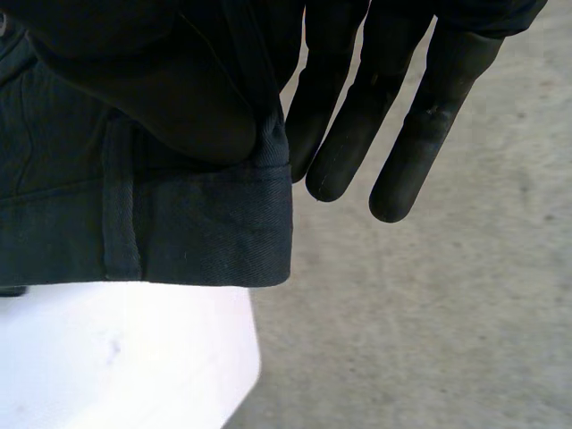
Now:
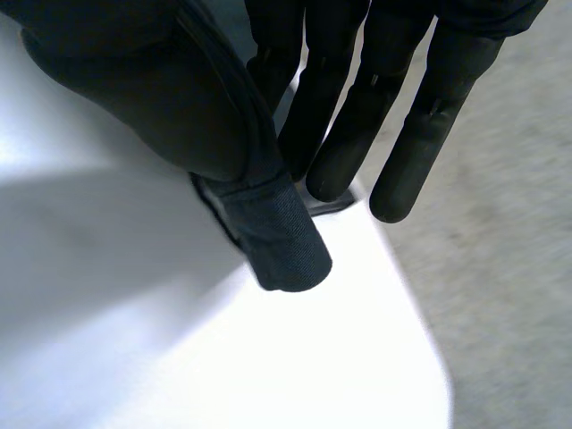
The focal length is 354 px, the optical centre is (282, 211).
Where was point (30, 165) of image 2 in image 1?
out of view
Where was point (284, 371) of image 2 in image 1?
[102, 324]
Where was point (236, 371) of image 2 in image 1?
[66, 315]
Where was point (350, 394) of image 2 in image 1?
[151, 352]
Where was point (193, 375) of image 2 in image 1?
[36, 311]
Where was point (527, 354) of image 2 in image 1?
[314, 361]
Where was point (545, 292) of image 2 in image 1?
[334, 321]
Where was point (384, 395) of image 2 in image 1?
[183, 361]
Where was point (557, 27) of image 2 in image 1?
[378, 149]
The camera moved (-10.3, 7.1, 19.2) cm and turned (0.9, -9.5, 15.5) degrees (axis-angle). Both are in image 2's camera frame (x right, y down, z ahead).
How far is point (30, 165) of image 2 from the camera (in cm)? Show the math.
Match in image 1: out of view, so can't triangulate
Depth ≈ 17.0 cm
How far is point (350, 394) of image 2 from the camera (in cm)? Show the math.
Match in image 1: (151, 352)
Lens distortion: small
With the camera's turn undone = (151, 352) rotated by (-0.9, 9.5, -15.5) degrees = (254, 374)
Disparity in x = 254 - 350 = -96 px
Pixels from centre = 254 - 282 = -28 px
Depth = (focal length × move right - pixels from centre × move ahead) / disparity = (354 × (-10.3) - (-28) × 19.2) / (-96) = (-3646.2 - (-537.6)) / (-96) = -3108.6 / (-96) = 32.4 cm
